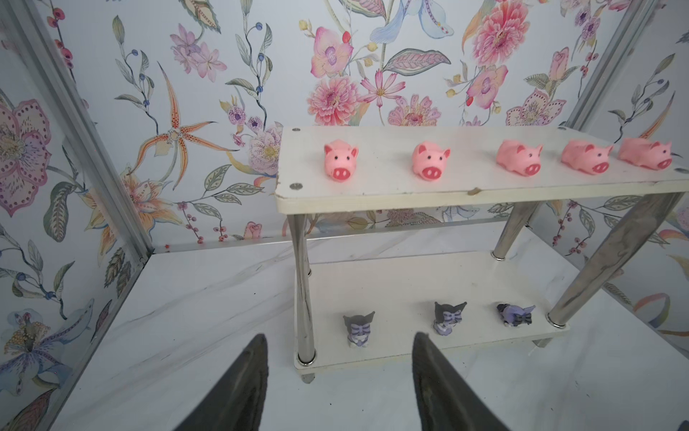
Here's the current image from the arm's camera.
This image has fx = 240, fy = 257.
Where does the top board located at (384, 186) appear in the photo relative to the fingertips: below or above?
Above.
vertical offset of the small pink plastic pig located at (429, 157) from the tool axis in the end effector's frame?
24 mm up.
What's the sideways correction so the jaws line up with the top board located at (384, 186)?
44 mm to the right.
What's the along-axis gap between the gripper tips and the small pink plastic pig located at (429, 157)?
170 mm.
